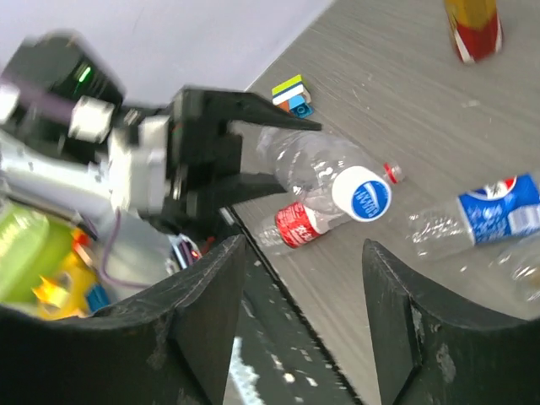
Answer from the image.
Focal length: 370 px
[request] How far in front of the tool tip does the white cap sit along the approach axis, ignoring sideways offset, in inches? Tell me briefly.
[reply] 2.5 inches forward.
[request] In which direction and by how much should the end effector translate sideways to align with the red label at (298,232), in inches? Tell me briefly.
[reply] For the red label at (298,232): 0.5 inches left.
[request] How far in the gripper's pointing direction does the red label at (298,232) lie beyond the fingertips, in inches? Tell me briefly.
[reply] Close to 8.2 inches.
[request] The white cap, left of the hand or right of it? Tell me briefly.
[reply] Right for the white cap.
